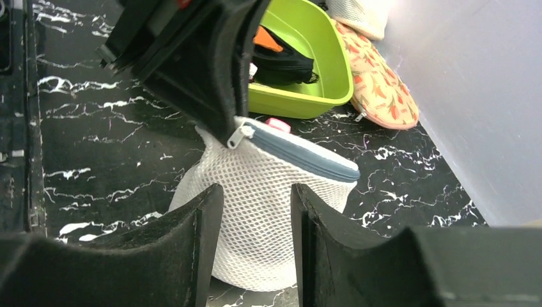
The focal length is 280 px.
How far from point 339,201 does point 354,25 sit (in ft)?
1.798

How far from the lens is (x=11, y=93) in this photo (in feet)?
1.096

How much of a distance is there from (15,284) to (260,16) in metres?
0.163

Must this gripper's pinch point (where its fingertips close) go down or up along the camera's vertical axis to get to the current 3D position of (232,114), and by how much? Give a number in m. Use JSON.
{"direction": "up", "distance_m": 0.046}

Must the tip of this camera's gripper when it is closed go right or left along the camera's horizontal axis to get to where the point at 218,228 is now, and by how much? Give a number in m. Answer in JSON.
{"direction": "left", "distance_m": 0.019}

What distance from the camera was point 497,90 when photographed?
0.536 meters

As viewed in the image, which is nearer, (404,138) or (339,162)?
(339,162)

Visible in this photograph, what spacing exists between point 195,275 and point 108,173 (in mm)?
286

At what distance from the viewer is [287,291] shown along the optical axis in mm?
339

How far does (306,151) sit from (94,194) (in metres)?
0.257

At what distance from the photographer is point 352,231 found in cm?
8.0

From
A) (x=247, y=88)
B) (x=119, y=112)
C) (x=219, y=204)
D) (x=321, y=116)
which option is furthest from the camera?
(x=321, y=116)

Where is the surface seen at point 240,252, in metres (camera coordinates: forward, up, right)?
(0.226, -0.078, -0.026)

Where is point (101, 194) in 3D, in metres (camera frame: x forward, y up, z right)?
(0.316, -0.043, -0.195)

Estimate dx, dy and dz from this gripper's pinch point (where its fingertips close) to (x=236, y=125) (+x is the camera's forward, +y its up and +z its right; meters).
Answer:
(0.052, 0.039, -0.017)

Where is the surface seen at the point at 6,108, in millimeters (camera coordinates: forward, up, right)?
(324, 57, -312)

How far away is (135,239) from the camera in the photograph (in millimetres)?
72

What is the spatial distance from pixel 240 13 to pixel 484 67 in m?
0.620

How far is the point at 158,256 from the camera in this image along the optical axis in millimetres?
66

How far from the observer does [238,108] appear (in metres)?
0.200

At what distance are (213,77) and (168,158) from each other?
23.8cm

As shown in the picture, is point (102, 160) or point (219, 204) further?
point (102, 160)

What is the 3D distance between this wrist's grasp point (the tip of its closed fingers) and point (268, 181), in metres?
0.057

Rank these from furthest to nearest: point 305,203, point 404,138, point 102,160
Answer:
point 404,138 → point 102,160 → point 305,203

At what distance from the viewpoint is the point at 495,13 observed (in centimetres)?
52.4

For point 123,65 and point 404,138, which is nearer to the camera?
point 123,65

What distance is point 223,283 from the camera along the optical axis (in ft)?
1.040
